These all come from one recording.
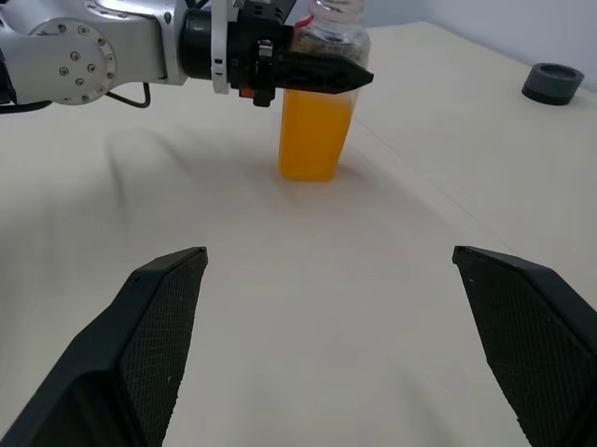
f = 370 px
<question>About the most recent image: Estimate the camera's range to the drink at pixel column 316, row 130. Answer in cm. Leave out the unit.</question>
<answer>30.0</answer>
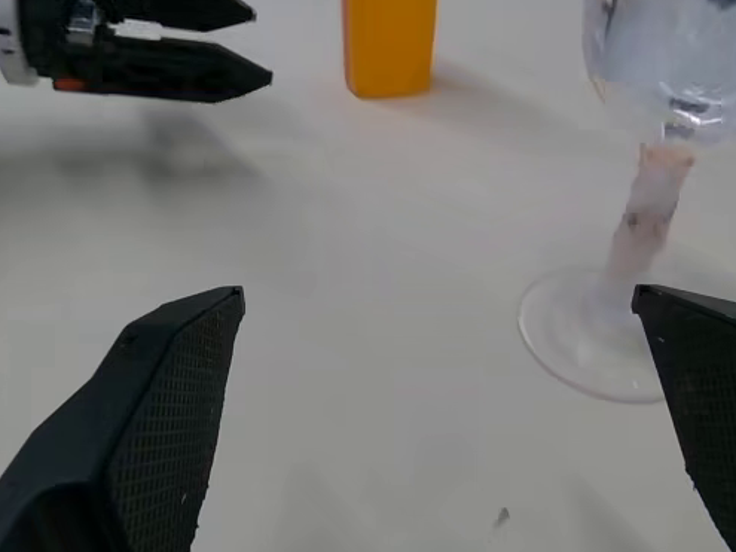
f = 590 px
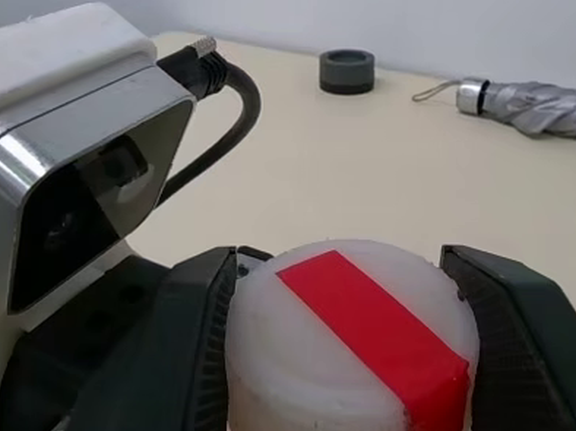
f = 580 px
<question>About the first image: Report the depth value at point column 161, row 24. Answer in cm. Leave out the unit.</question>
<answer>23.9</answer>
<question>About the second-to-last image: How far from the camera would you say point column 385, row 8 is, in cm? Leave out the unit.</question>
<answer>33.1</answer>
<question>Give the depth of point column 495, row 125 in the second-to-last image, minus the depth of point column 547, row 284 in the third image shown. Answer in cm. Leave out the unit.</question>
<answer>25.9</answer>
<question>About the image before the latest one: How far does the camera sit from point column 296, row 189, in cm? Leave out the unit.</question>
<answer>28.5</answer>
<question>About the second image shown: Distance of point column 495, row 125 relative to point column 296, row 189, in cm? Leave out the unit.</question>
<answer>12.9</answer>
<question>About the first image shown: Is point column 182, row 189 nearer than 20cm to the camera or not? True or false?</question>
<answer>false</answer>
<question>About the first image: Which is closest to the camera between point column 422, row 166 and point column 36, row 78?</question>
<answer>point column 36, row 78</answer>
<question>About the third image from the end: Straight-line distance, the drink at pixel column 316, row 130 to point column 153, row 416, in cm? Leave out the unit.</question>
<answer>26.2</answer>
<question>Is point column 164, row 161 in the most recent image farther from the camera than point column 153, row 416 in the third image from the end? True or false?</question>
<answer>true</answer>
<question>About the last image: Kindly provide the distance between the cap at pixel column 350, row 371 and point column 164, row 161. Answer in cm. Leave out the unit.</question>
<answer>6.7</answer>
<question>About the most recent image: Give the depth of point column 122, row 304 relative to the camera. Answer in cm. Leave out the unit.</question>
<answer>14.2</answer>
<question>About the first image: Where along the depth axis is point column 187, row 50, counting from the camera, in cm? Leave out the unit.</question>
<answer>25.0</answer>
